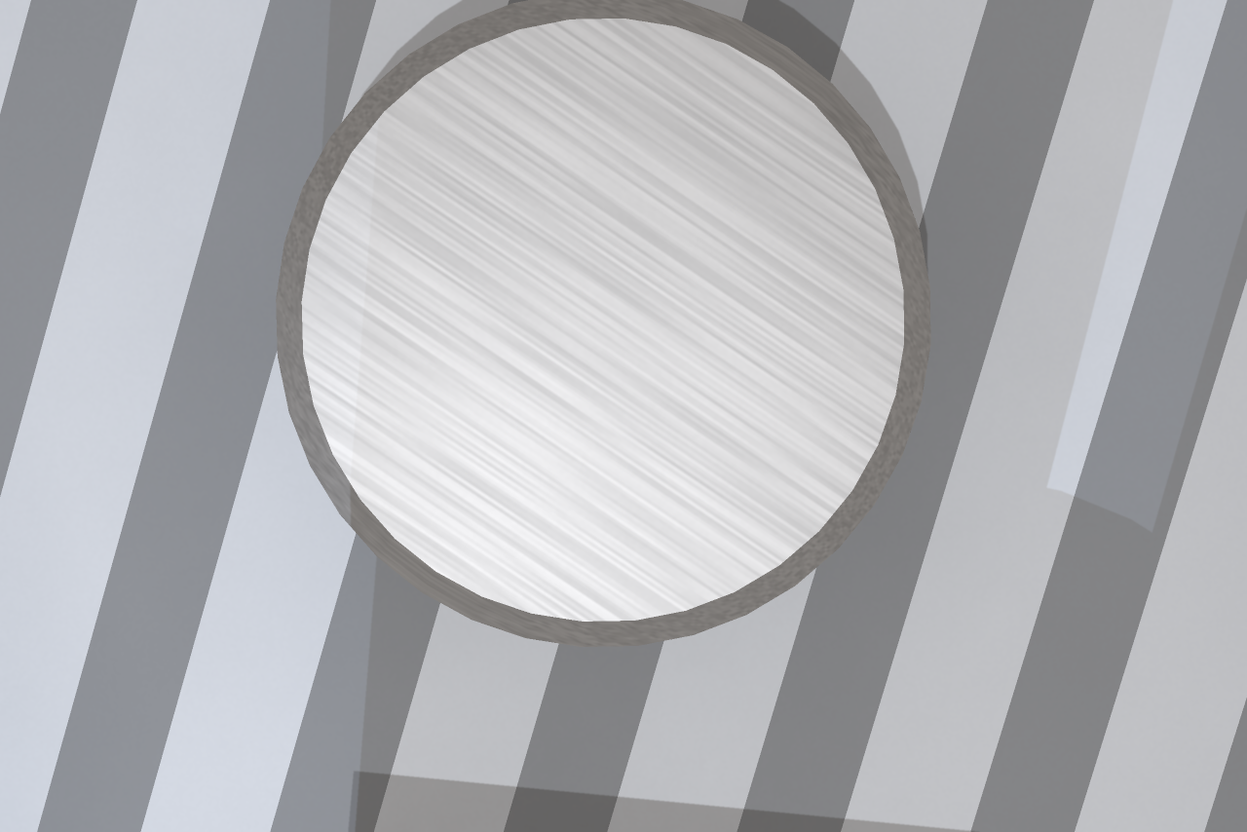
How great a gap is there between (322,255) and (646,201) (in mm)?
42

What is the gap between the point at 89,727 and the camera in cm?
29.0

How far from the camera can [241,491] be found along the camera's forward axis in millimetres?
288

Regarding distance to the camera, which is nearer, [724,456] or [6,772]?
[724,456]

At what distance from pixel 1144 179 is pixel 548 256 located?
0.092 m

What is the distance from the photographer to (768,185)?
0.250 m

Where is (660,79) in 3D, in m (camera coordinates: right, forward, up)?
(0.005, 0.250, 0.043)

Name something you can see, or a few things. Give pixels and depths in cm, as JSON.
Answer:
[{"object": "can", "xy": [603, 320], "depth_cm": 25.1}]

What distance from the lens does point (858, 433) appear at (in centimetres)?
25.2

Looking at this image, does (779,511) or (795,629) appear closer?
(779,511)

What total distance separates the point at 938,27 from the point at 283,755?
5.62 inches

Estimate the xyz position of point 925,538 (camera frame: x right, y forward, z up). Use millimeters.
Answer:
(44, 288, -18)

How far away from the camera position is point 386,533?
0.832ft

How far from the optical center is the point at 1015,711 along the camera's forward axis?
0.950ft

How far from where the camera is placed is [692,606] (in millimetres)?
254

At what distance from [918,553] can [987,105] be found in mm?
66

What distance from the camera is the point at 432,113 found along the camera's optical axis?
0.250 m
